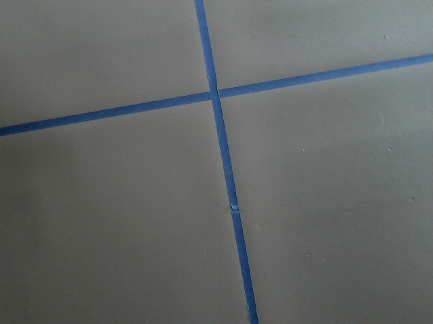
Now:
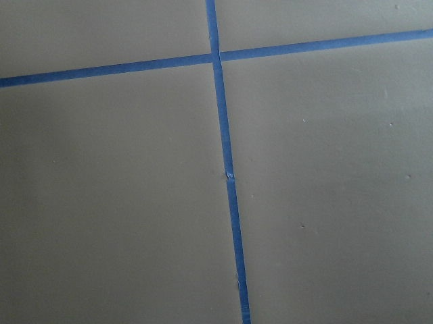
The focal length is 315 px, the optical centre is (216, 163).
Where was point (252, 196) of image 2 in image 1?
[258, 227]
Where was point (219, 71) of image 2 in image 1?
[218, 108]
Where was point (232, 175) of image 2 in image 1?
[236, 206]
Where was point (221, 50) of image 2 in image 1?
[219, 88]
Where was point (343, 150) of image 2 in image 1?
[344, 176]
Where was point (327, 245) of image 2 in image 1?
[336, 272]
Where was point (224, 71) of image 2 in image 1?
[223, 108]
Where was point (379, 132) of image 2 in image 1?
[378, 157]
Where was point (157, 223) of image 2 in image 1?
[165, 258]
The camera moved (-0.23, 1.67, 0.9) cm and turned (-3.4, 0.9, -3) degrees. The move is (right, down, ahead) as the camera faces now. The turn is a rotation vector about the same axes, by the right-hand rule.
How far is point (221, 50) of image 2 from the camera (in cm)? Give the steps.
In image 1: (219, 88)
Lens distortion: small
Corrected for the turn = (219, 88) rotated by (3.4, -0.9, 3) degrees = (219, 68)
Disparity in y = 68 - 50 = 18 px
Pixels from centre = 68 - 163 = -95 px
Depth = (focal length · move down - pixels from centre · move ahead) / disparity = (315 · 1.67 - (-95) · 0.9) / 18 = (526.05 - (-85.5)) / 18 = 611.55 / 18 = 34.0 cm
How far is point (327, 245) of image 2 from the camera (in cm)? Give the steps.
In image 1: (336, 272)
Lens distortion: small
Corrected for the turn = (336, 272) rotated by (3.4, -0.9, 3) degrees = (323, 257)
Disparity in y = 257 - 245 = 12 px
Pixels from centre = 257 - 163 = 94 px
Depth = (focal length · move down - pixels from centre · move ahead) / disparity = (315 · 1.67 - 94 · 0.9) / 12 = (526.05 - 84.6) / 12 = 441.45 / 12 = 36.8 cm
